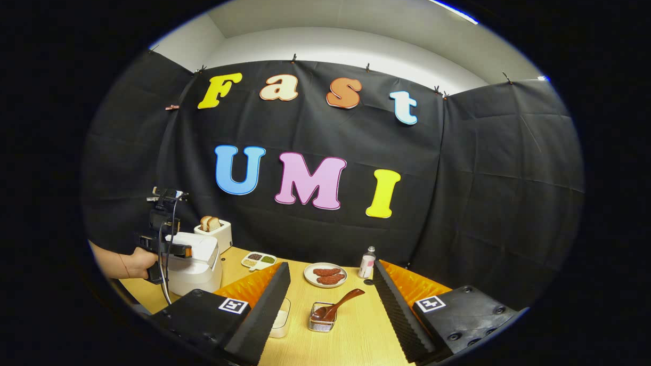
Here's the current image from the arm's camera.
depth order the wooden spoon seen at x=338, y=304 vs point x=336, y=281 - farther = point x=336, y=281
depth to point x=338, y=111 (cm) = 89.9
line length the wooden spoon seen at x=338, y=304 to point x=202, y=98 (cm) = 148.0
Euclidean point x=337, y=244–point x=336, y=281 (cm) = 30.2
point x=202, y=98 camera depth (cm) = 82.6
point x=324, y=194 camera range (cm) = 90.7
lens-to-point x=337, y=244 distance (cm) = 91.4
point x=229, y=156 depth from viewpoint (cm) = 88.1
